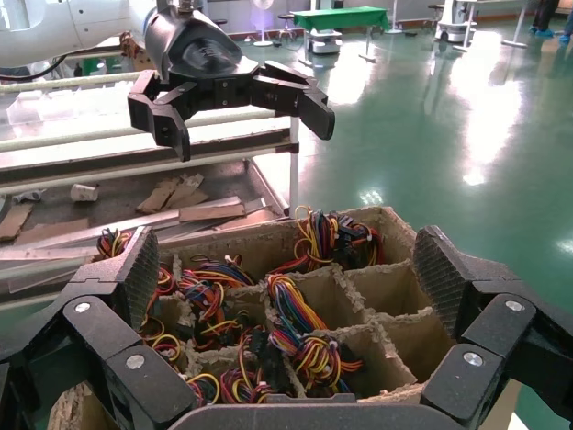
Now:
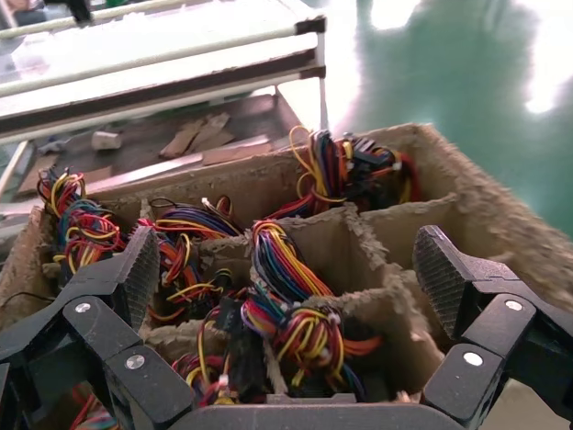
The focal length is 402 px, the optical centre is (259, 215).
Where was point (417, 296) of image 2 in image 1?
[388, 329]
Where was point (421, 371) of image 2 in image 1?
[392, 384]
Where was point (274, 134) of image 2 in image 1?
[245, 196]
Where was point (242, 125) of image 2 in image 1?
[216, 186]
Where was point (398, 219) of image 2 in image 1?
[371, 276]
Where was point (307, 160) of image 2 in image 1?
[305, 230]
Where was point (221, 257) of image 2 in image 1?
[240, 302]
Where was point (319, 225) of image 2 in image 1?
[314, 279]
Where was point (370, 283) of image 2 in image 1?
[352, 322]
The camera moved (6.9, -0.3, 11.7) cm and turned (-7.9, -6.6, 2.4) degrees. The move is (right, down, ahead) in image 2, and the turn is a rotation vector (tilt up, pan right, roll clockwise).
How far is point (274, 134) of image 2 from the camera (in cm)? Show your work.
Same point in image 1: (245, 196)
Lens distortion: small
Corrected for the turn = (245, 196) rotated by (7.9, 6.6, -2.4) degrees = (290, 139)
Parallax in x = 290 - 274 = 16 px
Pixels from centre = 290 - 259 = 31 px
Depth = (focal length · move right - pixels from centre · move ahead) / parallax = (402 · 6.9 - 31 · 11.7) / 16 = (2773.8 - 362.7) / 16 = 2411.1 / 16 = 150.7 cm
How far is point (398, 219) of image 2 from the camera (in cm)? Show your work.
Same point in image 1: (371, 276)
Lens distortion: small
Corrected for the turn = (371, 276) rotated by (7.9, 6.6, -2.4) degrees = (423, 216)
Parallax in x = 423 - 398 = 25 px
Pixels from centre = 423 - 259 = 164 px
Depth = (focal length · move right - pixels from centre · move ahead) / parallax = (402 · 6.9 - 164 · 11.7) / 25 = (2773.8 - 1918.8) / 25 = 855 / 25 = 34.2 cm
